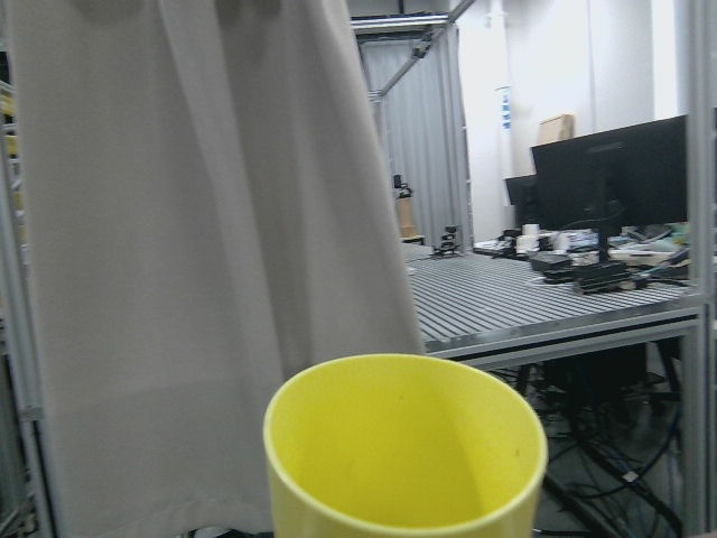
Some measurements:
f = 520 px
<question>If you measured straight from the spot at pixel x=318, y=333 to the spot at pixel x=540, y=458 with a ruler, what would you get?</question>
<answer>About 389 millimetres</answer>
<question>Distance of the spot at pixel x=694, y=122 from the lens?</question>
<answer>About 888 millimetres</answer>
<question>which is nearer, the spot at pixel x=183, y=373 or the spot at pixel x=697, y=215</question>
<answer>The spot at pixel x=183, y=373</answer>
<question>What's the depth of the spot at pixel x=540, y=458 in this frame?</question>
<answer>About 123 millimetres</answer>
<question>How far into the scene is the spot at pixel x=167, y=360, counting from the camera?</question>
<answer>About 491 millimetres</answer>
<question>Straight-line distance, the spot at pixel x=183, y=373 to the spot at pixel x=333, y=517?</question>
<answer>About 419 millimetres</answer>
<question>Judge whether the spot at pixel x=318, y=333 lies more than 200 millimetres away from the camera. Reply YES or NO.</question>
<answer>YES</answer>
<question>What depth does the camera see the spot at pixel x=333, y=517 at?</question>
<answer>About 110 millimetres</answer>
